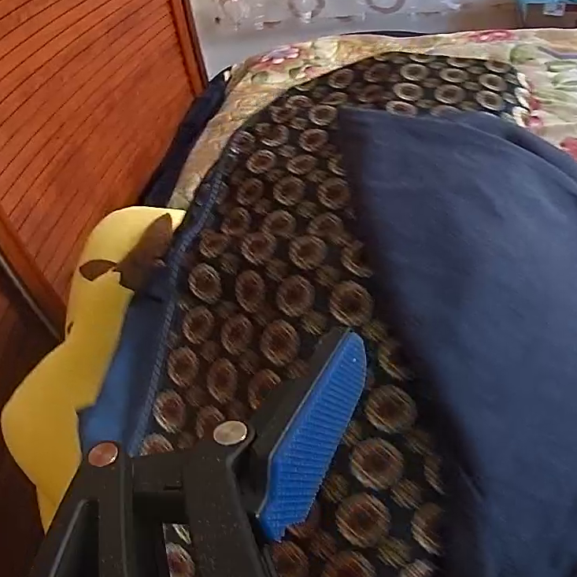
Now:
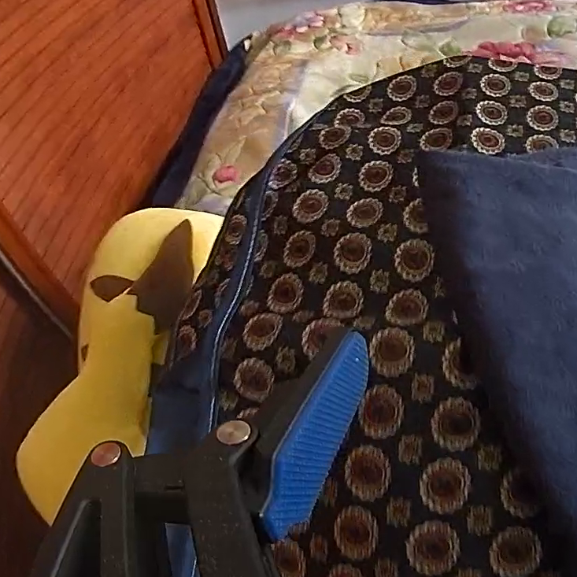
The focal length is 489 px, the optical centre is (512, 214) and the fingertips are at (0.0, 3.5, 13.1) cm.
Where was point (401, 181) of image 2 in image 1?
[334, 142]
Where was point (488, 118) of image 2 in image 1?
[404, 95]
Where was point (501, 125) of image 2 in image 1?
[414, 100]
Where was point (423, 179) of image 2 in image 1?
[342, 131]
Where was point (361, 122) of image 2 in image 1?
[307, 104]
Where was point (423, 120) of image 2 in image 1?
[355, 100]
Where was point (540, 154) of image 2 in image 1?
[439, 117]
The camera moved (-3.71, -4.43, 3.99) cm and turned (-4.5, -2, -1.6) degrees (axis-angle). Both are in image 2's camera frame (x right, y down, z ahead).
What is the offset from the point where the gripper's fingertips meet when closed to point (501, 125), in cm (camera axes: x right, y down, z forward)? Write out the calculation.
Same point in image 1: (414, 100)
Lens distortion: small
Without the rotation = (414, 100) rotated by (4.5, 2, 1.6) degrees = (433, 57)
Disparity in x = 433 − 501 = -68 px
Pixels from centre = 433 − 512 = -79 px
Depth = (focal length × move right − pixels from centre × move ahead) ÷ disparity = (489 × (-3.71) − (-79) × 3.99) ÷ (-68) = (-1814.19 − (-315.21)) ÷ (-68) = -1498.98 ÷ (-68) = 22.0 cm
Right of the camera = (x − centre x) × depth ÷ focal length = (501 − 512) × 22.0 ÷ 489 = -0.5 cm
Down from the camera = (y − centre y) × depth ÷ focal length = (125 − 214) × 22.0 ÷ 489 = -4.0 cm
From the fingertips = (right, down, depth) − fingertips = (-0.5, -4.0, 22.0) − (0.0, 3.5, 13.1) = (-0.5, -7.5, 8.9) cm
Would the fingertips close on that exact spot? no
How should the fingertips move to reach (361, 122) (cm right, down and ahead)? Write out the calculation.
Same point in image 1: (307, 104)
Lens distortion: too large to triangulate
Depth ≈ 22.1 cm
Right of the camera ≈ -7.1 cm
Down from the camera ≈ -4.4 cm
From the fingertips = (right, down, depth) − fingertips = (-7.1, -4.4, 22.1) − (0.0, 3.5, 13.1) = (-7.1, -7.9, 9.0) cm
Would the fingertips close on that exact spot? no
